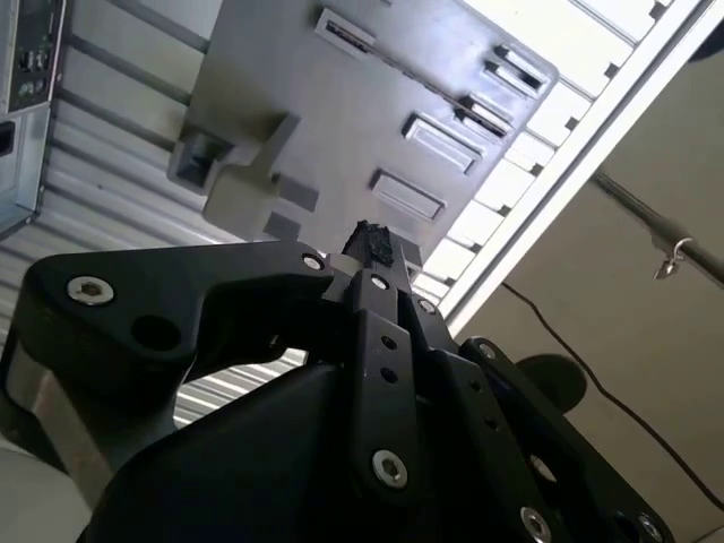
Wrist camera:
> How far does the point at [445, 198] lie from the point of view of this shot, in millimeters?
349 millimeters
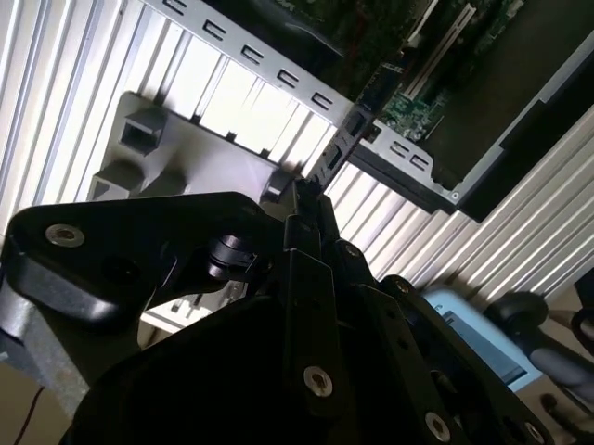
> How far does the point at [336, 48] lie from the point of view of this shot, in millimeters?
206 millimeters
